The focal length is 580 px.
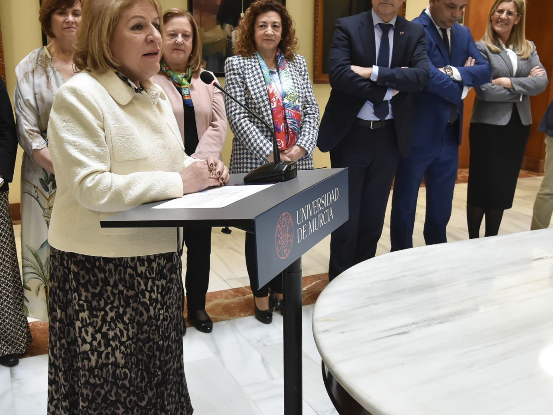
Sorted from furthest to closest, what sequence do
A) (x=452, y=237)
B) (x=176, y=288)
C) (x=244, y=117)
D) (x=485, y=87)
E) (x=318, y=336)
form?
1. (x=452, y=237)
2. (x=485, y=87)
3. (x=244, y=117)
4. (x=176, y=288)
5. (x=318, y=336)

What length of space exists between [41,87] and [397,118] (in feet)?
5.94

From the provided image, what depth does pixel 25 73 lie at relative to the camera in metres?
2.47

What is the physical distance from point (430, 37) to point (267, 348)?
1.97 meters

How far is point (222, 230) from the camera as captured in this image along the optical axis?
16.0ft

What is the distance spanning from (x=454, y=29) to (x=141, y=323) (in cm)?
271

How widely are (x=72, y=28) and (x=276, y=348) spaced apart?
1.70 metres

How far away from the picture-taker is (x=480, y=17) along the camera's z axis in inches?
262

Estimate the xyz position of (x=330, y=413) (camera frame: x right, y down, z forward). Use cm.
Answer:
(20, 78, 223)

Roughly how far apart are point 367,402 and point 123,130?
91 centimetres

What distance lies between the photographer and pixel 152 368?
1665 mm

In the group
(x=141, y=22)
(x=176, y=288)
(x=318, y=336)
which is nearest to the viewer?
(x=318, y=336)

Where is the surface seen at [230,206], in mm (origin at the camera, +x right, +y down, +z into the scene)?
(-86, -1, 1090)

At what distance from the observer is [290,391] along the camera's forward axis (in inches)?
56.6

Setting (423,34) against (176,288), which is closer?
(176,288)

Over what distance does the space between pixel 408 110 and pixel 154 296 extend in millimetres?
2057

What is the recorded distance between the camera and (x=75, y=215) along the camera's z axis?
58.8 inches

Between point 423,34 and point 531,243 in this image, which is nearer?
point 531,243

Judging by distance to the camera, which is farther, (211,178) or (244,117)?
(244,117)

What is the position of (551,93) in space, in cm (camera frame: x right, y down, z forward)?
(310, -128, 683)

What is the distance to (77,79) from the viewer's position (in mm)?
1406

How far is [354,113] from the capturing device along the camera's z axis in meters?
3.15

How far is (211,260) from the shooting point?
415cm
